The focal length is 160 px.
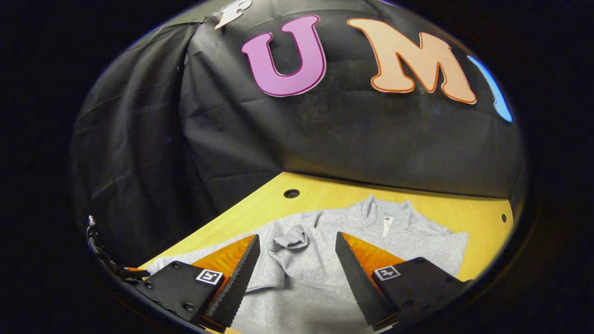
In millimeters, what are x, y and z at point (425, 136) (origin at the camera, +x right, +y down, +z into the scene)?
(332, -95, 285)

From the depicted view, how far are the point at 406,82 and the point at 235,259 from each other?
1.569 ft

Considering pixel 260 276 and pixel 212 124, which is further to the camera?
pixel 212 124

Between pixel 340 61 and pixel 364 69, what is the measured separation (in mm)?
69

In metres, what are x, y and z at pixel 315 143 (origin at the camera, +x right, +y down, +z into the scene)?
(0.055, -0.081, 0.461)

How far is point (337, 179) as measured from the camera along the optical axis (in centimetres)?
50.2

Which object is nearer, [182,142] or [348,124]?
[348,124]

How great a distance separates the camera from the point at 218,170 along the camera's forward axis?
0.61m

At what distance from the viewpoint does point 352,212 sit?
0.34 m

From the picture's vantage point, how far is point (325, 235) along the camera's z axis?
0.30 m

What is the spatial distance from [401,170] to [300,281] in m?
0.39

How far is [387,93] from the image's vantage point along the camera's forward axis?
0.29m

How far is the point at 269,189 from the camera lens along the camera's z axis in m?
0.52

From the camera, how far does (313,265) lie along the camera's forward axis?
222mm

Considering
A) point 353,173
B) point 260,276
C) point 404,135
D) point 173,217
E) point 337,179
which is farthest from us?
point 173,217

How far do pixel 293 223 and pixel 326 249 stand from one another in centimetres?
11.1

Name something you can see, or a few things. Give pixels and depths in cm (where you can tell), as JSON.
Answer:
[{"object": "garment", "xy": [306, 283], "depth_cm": 18.3}, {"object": "table", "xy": [468, 209]}, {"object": "black cloth wall", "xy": [277, 135], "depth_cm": 50.8}, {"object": "collar", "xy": [388, 210], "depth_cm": 32.1}]

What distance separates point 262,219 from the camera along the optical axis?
1.234 ft
